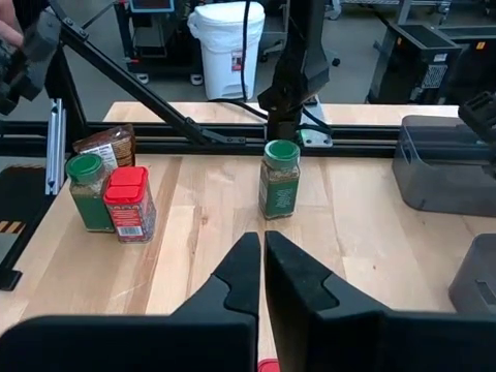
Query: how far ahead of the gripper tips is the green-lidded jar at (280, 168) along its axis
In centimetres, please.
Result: 30.2 cm.
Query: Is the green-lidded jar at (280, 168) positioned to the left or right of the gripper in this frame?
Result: Right.
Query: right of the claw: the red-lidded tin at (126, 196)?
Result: No.
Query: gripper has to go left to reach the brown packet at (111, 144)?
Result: Yes.
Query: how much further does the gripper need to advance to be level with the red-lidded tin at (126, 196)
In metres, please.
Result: 0.274 m.
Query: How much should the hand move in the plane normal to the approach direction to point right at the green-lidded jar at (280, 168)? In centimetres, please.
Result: Right 5.6 cm, down 6.9 cm.
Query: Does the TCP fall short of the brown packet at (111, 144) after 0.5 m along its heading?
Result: No.
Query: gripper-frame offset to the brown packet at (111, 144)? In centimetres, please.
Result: Left 16.2 cm, down 4.5 cm, forward 33.4 cm.
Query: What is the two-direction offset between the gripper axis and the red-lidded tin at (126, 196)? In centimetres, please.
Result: Left 13.0 cm, down 9.5 cm.
